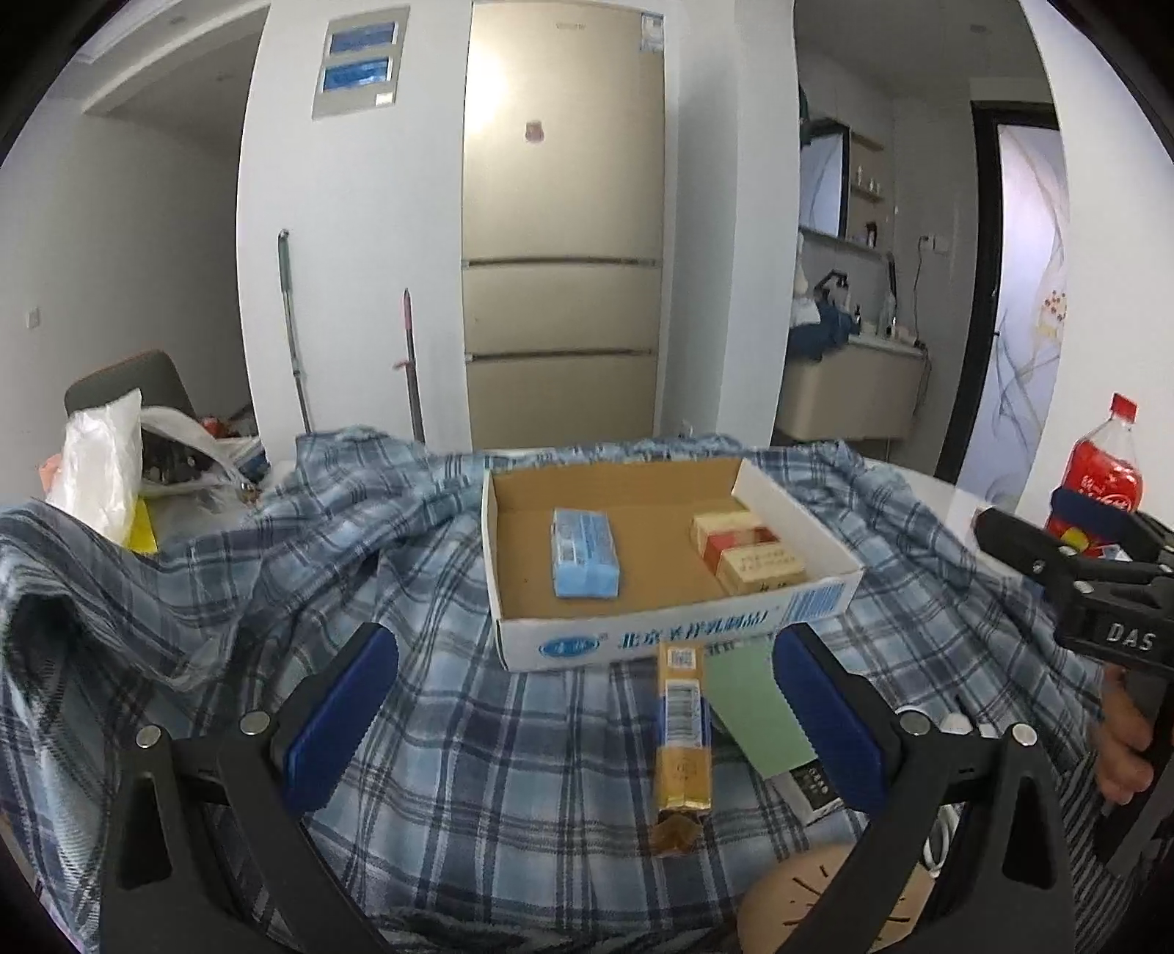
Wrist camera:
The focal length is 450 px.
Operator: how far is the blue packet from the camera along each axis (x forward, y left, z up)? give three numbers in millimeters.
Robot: (288, 1, -43)
